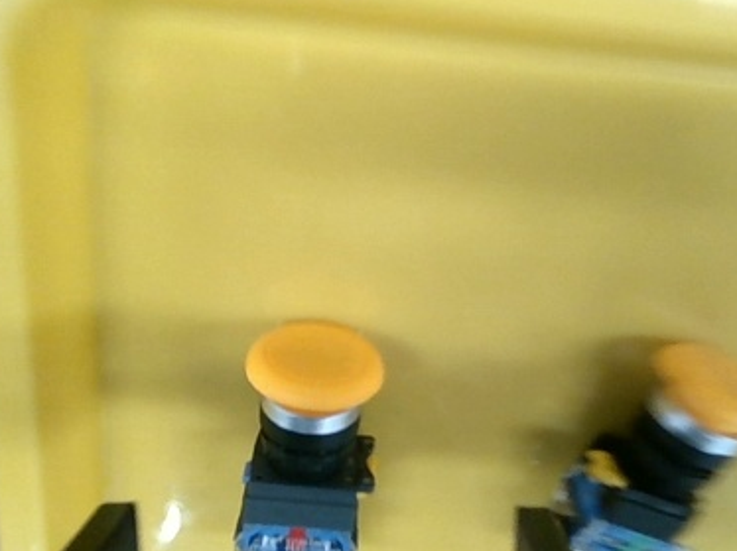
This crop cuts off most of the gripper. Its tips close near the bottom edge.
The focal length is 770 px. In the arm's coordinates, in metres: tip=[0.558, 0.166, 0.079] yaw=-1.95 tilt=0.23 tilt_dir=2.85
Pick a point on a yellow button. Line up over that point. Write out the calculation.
Yellow button: pixel (316, 368)
Spot straight below the gripper: (340, 413)
Offset right in the image ~ -0.007 m
Offset up in the image ~ 0.008 m
Image right, in the arm's axes = (cos(yaw), sin(yaw)) = (cos(-1.95), sin(-1.95)) = (-0.370, -0.929)
Image up, in the arm's axes = (-sin(yaw), cos(yaw)) = (0.929, -0.370)
Move = offset right * image right + offset up * image up = -0.007 * (-0.370, -0.929) + 0.008 * (0.929, -0.370) = (0.010, 0.004) m
Goal = tip + move = (0.558, 0.166) + (0.010, 0.004) = (0.568, 0.170) m
Length of the move = sqrt(0.010**2 + 0.004**2) = 0.011 m
Lined up to begin with (within 0.02 m)? 0.011 < 0.02, so yes
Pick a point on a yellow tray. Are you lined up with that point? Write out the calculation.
Yellow tray: pixel (519, 162)
Spot straight below the gripper: (340, 413)
Offset right in the image ~ 0.052 m
Offset up in the image ~ 0.063 m
Image right, in the arm's axes = (cos(yaw), sin(yaw)) = (cos(-1.95), sin(-1.95)) = (-0.370, -0.929)
Image up, in the arm's axes = (-sin(yaw), cos(yaw)) = (0.929, -0.370)
Move = offset right * image right + offset up * image up = 0.052 * (-0.370, -0.929) + 0.063 * (0.929, -0.370) = (0.039, -0.072) m
Goal = tip + move = (0.558, 0.166) + (0.039, -0.072) = (0.597, 0.094) m
Length of the move = sqrt(0.039**2 + (-0.072)**2) = 0.082 m
Lined up (within 0.02 m)? 0.082 >= 0.02, so no
